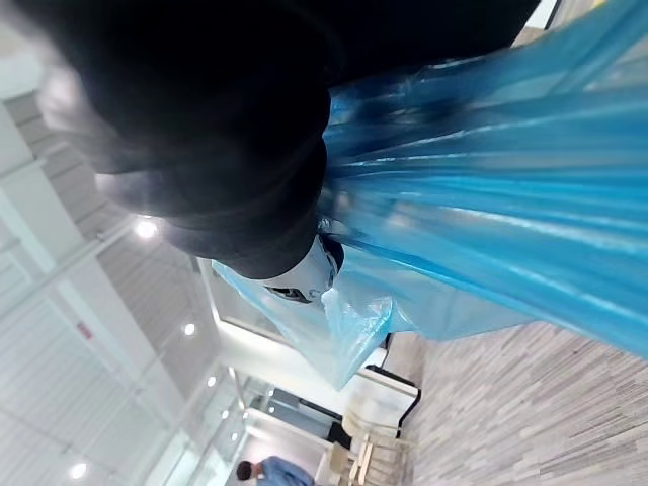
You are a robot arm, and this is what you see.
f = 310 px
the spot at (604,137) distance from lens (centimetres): 13.3
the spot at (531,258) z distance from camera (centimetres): 16.0
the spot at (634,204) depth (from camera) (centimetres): 13.0
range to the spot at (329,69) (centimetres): 16.0
